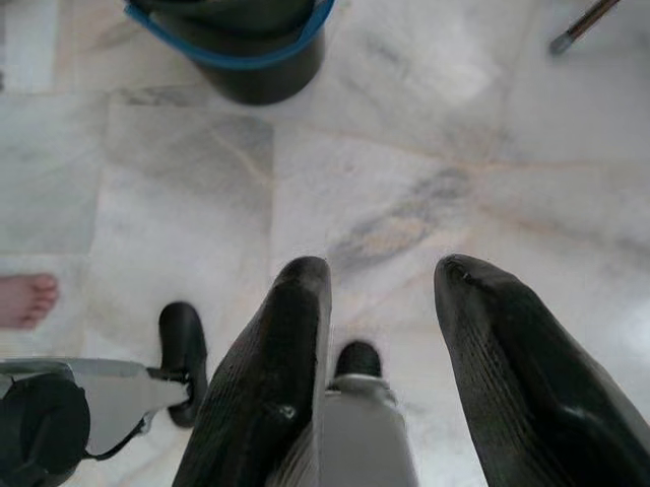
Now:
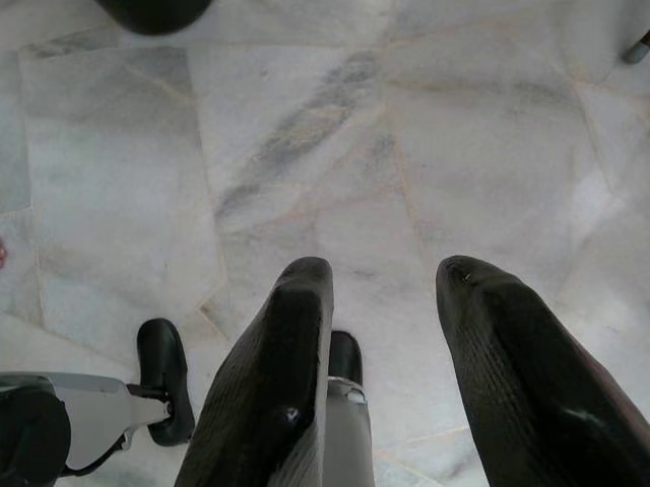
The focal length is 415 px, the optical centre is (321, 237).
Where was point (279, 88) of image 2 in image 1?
[363, 189]
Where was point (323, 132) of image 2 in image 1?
[399, 246]
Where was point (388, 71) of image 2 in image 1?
[480, 195]
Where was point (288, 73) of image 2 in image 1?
[375, 175]
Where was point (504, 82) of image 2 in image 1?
[603, 233]
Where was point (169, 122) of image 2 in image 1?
[242, 198]
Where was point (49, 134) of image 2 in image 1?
[122, 183]
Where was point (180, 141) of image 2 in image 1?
[250, 221]
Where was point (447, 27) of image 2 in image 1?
[553, 161]
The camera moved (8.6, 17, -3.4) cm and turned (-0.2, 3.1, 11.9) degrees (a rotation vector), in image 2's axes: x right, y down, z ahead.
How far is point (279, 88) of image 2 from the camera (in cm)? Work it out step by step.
Same point in image 1: (363, 189)
Lens distortion: small
Corrected for the turn = (363, 189) rotated by (0.2, -3.1, -11.9) degrees = (330, 182)
Parallax in y = 182 - 88 = 94 px
Pixels from centre = 182 - 237 = -55 px
Depth = (focal length × move down - pixels from centre × move ahead) / parallax = (415 × 17 - (-55) × (-3.4)) / 94 = (7055 - 187) / 94 = 6868 / 94 = 73.1 cm
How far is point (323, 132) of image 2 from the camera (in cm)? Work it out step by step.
Same point in image 1: (399, 246)
Lens distortion: small
Corrected for the turn = (399, 246) rotated by (0.2, -3.1, -11.9) degrees = (376, 231)
Parallax in y = 231 - 132 = 99 px
Pixels from centre = 231 - 237 = -6 px
Depth = (focal length × move down - pixels from centre × move ahead) / parallax = (415 × 17 - (-6) × (-3.4)) / 99 = (7055 - 20.4) / 99 = 7034.6 / 99 = 71.1 cm
